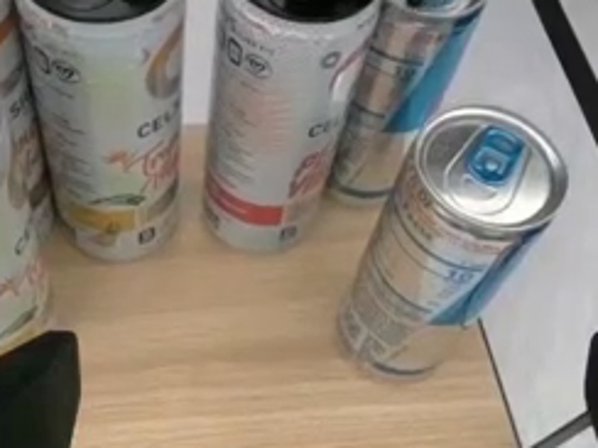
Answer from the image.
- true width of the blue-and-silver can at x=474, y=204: 5.0 cm.
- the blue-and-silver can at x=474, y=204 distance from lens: 25.8 cm.
